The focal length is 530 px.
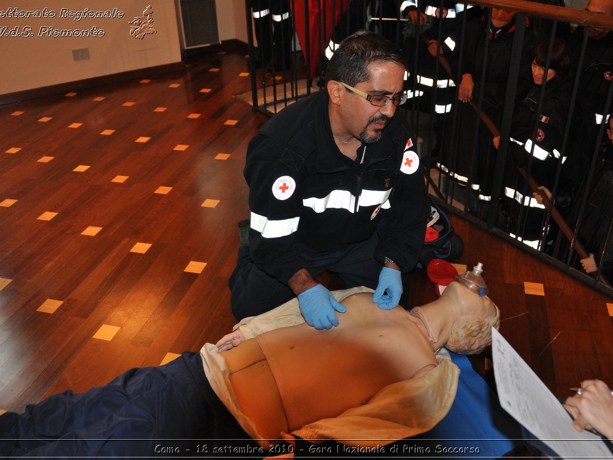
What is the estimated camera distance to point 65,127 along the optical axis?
4491 millimetres

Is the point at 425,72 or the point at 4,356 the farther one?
the point at 425,72

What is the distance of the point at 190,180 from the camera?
12.1ft

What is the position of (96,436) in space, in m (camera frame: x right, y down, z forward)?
(-0.64, 0.63, 1.62)

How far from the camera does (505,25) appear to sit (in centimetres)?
336

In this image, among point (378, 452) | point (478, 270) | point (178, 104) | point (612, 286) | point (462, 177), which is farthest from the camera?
point (178, 104)

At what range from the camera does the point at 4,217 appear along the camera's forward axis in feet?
10.8

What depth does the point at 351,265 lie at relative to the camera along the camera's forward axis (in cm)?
241

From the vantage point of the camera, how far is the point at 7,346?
2395mm

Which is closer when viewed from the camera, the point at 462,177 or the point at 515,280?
the point at 515,280

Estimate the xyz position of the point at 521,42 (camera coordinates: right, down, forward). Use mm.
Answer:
(1042, -906, 2536)

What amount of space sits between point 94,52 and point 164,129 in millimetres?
1533

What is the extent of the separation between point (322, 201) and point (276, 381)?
74 cm

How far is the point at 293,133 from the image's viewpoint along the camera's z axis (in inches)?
79.1

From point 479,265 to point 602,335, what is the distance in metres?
0.77

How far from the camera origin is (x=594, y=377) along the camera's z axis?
2.13 meters

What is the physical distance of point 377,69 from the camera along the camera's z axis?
5.83ft

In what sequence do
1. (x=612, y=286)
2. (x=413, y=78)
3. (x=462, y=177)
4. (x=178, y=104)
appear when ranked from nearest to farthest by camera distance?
(x=612, y=286) < (x=413, y=78) < (x=462, y=177) < (x=178, y=104)

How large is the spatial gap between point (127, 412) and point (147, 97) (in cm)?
401

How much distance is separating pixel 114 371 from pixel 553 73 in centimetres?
279

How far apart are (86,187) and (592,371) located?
3.17 metres

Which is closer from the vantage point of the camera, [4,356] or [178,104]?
[4,356]

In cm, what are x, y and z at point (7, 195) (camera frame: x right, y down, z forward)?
(-198, -23, 354)
